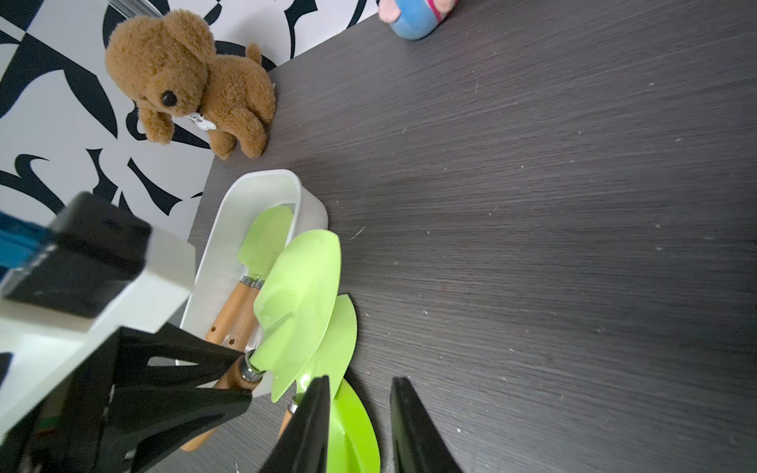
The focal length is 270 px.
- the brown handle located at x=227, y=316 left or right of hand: Left.
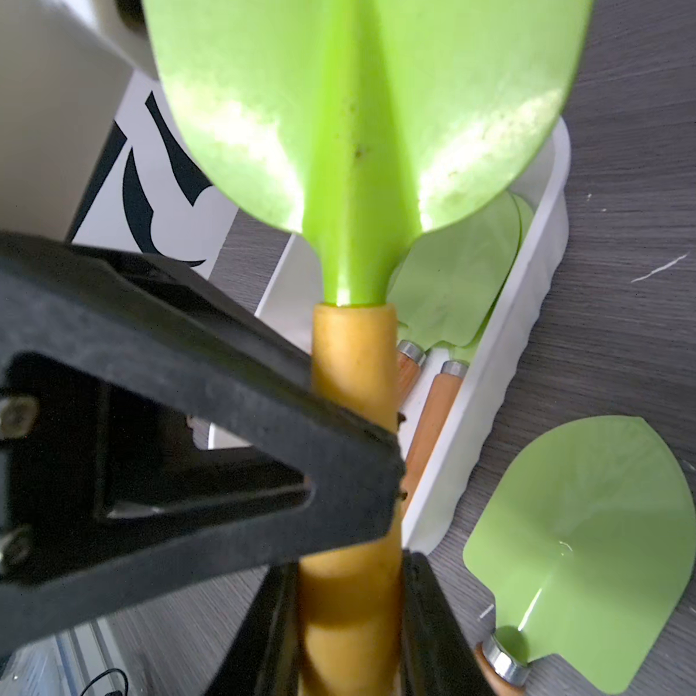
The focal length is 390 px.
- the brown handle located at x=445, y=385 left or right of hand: Right.
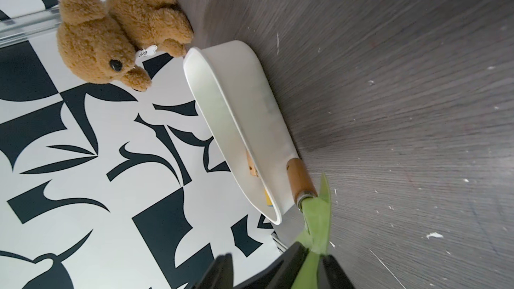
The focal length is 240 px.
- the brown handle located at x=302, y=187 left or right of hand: Right.
